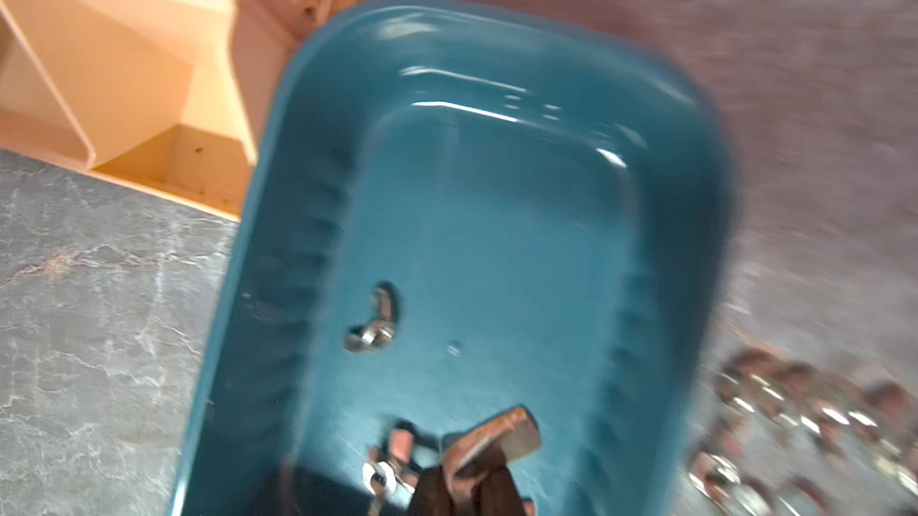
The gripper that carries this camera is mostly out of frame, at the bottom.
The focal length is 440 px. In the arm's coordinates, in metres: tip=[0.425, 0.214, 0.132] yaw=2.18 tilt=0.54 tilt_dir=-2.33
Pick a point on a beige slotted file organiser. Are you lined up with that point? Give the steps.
Beige slotted file organiser: at (69, 2)
Where the gripper would land: (464, 495)
Gap right in the picture ≈ -0.155 m
Gap up in the picture ≈ 0.138 m
Picture right, in the arm's axes = (cos(yaw), sin(yaw)) = (cos(2.18), sin(2.18)) = (-0.572, 0.820)
Picture up, in the arm's axes = (-sin(yaw), cos(yaw)) = (-0.820, -0.572)
Move = gap right * picture right + gap up * picture up = -0.155 * (-0.572, 0.820) + 0.138 * (-0.820, -0.572) = (-0.025, -0.206) m
Goal = tip + move = (0.425, 0.214) + (-0.025, -0.206) = (0.400, 0.008) m
Distance to move = sqrt((-0.025)^2 + (-0.206)^2) = 0.208 m
Lined up (within 0.02 m)? 0.208 >= 0.02, so no
